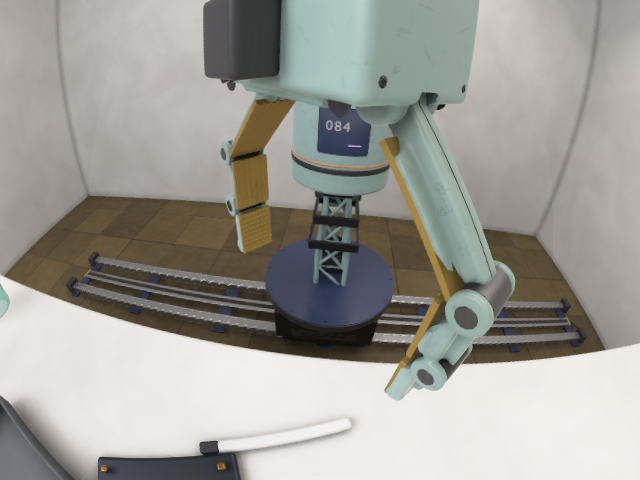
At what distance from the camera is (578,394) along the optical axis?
25.3cm

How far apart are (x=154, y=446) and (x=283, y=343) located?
37.65 inches

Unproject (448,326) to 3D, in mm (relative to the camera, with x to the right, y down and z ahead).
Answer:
(55, 37, 116)

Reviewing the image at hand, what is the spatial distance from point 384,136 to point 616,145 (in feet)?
5.305

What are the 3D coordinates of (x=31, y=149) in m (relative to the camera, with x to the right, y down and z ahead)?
(-2.084, -0.654, 1.348)

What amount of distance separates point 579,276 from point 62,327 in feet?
7.524

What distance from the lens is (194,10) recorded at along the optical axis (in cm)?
125.9

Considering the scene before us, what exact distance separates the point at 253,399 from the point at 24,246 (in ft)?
7.765

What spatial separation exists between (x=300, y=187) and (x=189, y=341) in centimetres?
165.4

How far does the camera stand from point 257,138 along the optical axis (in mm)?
216

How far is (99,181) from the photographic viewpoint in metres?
1.998

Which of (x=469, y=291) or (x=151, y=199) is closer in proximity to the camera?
(x=469, y=291)

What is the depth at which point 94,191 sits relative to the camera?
2.061 metres

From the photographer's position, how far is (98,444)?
19.5 cm

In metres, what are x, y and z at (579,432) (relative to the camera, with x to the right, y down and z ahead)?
(0.322, 0.239, 0.210)

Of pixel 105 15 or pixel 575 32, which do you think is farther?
pixel 105 15

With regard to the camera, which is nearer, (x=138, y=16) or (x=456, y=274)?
(x=456, y=274)

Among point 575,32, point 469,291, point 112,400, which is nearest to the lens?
point 469,291

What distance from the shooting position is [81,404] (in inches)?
8.87

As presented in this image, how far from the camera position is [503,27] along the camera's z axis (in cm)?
115.2

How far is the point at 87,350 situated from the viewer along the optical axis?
28.4 centimetres

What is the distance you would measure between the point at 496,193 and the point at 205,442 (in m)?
2.101

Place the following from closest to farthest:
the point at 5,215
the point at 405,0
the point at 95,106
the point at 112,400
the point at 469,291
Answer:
the point at 405,0
the point at 469,291
the point at 112,400
the point at 5,215
the point at 95,106
